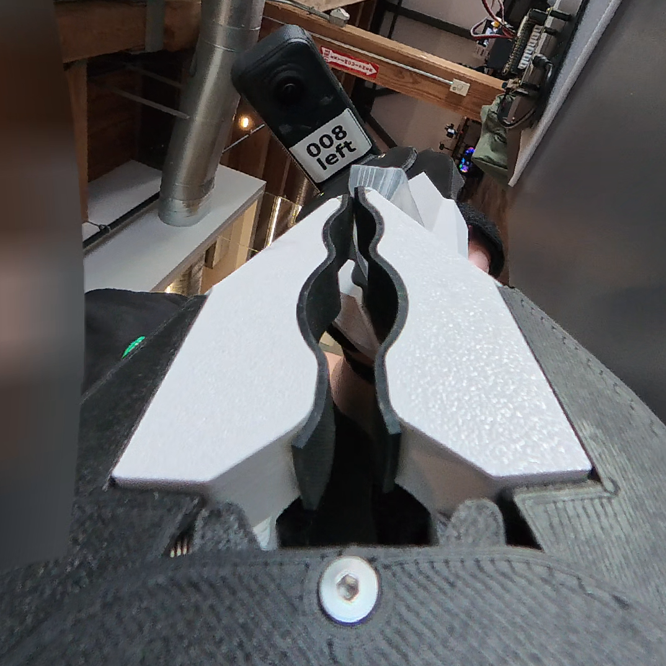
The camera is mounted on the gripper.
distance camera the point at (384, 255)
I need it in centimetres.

~10.4 cm

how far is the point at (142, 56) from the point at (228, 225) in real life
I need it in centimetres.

~136.7 cm

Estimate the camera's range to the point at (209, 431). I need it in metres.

~0.075 m

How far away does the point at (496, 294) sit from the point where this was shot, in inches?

~3.7 in

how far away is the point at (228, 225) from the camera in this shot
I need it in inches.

~154.0 in

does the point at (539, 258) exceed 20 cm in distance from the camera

yes

